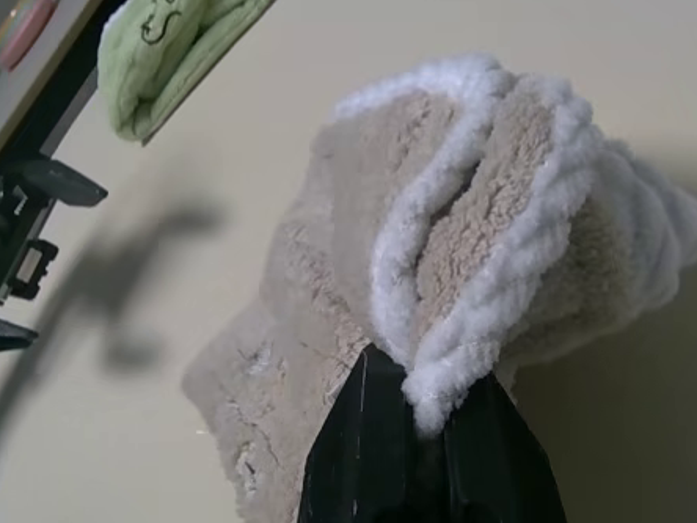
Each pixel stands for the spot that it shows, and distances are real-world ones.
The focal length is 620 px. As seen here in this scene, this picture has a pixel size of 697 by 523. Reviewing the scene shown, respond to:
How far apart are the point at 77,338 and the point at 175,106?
0.648ft

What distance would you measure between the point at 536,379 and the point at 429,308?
7.6 cm

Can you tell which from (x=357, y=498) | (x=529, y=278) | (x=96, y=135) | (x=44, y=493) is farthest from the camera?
(x=96, y=135)

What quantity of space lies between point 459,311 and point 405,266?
16 mm

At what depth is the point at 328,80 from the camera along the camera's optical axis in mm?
338

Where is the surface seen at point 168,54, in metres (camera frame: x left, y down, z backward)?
(0.133, -0.154, -0.468)

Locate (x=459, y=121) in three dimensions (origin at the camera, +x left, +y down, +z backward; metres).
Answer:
(-0.021, -0.026, -0.119)

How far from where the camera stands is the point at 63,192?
32.8cm

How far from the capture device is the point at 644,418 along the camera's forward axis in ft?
0.473

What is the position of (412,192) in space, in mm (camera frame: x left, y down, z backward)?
(-12, -13, -117)

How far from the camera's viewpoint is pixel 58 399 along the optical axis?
14.42 inches

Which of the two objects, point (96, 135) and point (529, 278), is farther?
point (96, 135)

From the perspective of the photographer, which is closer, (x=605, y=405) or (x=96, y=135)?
(x=605, y=405)

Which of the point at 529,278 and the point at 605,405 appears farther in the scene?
the point at 605,405

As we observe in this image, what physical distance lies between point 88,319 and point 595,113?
324 millimetres

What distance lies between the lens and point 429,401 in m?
0.096

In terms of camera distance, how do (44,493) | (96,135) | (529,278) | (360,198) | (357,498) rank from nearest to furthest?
1. (357,498)
2. (529,278)
3. (360,198)
4. (44,493)
5. (96,135)

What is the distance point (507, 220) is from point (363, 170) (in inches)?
1.67

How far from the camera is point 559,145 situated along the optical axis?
106 millimetres

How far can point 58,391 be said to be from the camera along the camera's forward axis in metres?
0.371

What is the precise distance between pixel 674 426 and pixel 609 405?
16 millimetres

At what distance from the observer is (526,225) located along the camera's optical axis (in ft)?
0.331

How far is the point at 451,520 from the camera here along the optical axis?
81 millimetres
